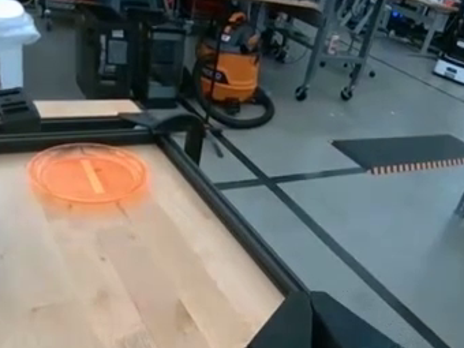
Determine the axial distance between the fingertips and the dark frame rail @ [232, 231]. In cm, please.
The along-axis distance from the fingertips to the dark frame rail @ [232, 231] works out to 42.0 cm.
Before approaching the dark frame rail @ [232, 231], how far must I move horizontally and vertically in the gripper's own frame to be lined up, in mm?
To line the gripper up with the dark frame rail @ [232, 231] in its own frame, it should move 48 mm left and 137 mm down.
